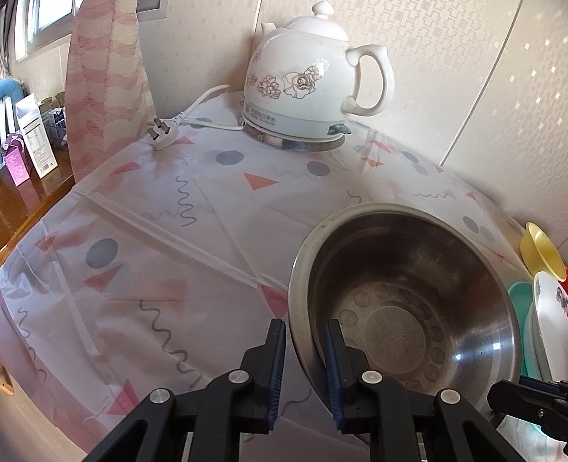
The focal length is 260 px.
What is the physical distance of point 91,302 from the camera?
0.146 meters

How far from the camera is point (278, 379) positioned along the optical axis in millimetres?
81

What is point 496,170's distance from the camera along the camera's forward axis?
351 millimetres

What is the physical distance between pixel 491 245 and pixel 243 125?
0.381m

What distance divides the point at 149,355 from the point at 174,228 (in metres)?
0.105

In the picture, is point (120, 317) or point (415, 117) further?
point (415, 117)

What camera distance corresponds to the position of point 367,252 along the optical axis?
183 millimetres

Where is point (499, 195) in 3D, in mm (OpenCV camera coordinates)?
(418, -83, 376)

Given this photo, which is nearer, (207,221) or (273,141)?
(207,221)

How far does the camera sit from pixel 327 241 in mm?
153

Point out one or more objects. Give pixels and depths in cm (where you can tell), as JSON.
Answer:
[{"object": "wall", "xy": [494, 70]}, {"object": "window", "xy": [41, 6]}, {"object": "steel bowl", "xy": [406, 302], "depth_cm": 18.3}]

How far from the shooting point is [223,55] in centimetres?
40.9

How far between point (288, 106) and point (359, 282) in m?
0.211

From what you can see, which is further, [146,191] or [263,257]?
[146,191]

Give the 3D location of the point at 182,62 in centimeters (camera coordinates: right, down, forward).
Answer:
(-22.1, -36.4, 43.8)

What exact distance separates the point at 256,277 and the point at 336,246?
0.062 metres

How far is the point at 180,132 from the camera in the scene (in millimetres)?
309

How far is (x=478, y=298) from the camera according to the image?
0.513 feet
